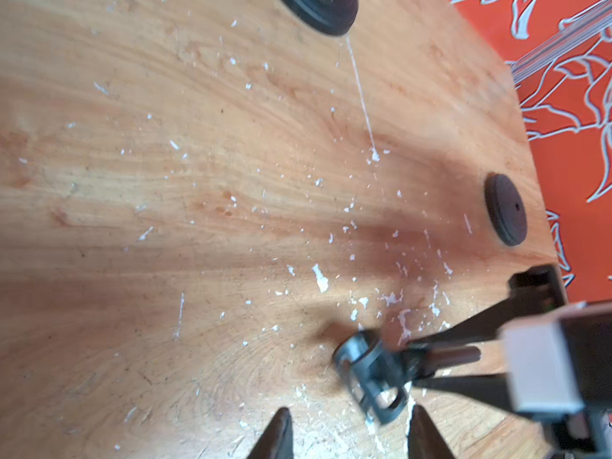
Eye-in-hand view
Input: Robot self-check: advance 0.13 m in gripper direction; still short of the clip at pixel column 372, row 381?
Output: No.
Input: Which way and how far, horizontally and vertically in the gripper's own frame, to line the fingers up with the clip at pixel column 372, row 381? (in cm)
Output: Right: 1.5 cm / down: 6.8 cm.
